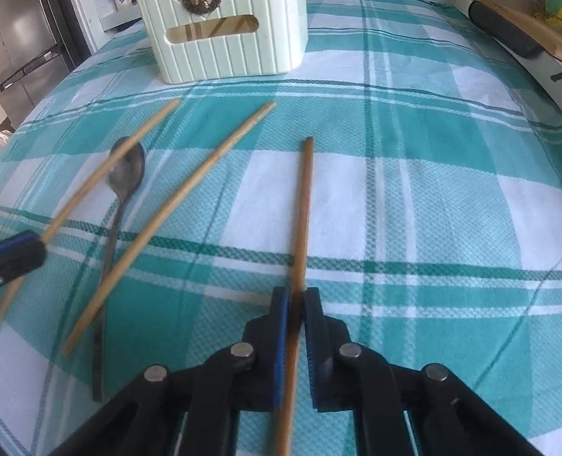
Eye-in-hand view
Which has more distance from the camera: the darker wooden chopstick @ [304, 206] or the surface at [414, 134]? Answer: surface at [414, 134]
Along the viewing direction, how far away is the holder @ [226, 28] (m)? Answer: 0.205
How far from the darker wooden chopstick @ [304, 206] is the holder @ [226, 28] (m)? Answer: 0.188
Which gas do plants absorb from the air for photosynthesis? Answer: Plants absorb carbon dioxide for photosynthesis.
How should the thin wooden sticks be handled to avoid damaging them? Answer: They should be gripped gently and not bent, as thin wood may snap.
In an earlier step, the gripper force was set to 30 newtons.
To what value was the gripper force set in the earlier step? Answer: 30 newtons
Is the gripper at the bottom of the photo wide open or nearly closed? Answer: The gripper is nearly closed.
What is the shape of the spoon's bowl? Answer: A rounded oval
